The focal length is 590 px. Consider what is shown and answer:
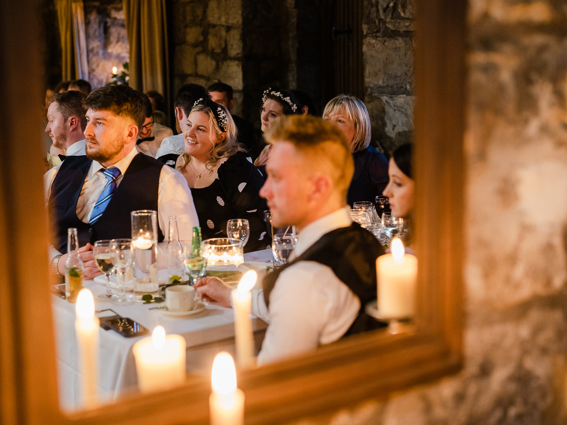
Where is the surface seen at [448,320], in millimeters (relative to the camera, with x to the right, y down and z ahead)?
(345, 227, 1234)

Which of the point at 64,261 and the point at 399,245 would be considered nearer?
the point at 399,245

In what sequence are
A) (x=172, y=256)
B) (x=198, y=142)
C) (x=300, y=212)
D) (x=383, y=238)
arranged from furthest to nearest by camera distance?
(x=198, y=142), (x=383, y=238), (x=172, y=256), (x=300, y=212)

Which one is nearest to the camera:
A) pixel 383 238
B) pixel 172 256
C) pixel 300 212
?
pixel 300 212

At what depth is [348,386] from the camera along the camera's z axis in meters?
1.12

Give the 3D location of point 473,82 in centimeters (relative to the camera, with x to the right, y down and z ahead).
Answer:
(39, -27, 121)

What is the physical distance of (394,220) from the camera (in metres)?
2.83

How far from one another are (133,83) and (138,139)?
6.49 ft

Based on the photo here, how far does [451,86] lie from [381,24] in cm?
347

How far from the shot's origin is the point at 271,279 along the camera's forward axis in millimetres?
1725

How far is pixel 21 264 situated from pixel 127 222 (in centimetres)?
210

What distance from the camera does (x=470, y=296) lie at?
4.15 feet

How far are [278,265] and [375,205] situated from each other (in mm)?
1409

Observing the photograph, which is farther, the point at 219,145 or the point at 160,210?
the point at 219,145

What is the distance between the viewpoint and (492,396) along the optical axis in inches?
52.0

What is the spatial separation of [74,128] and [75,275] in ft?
5.67

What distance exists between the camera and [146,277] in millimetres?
2180

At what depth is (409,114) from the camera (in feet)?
15.1

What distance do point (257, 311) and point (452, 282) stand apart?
90cm

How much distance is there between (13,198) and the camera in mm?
831

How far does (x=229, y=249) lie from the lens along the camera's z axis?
2.50 meters

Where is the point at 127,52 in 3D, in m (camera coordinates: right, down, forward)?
(-2.23, -2.29, 8.38)
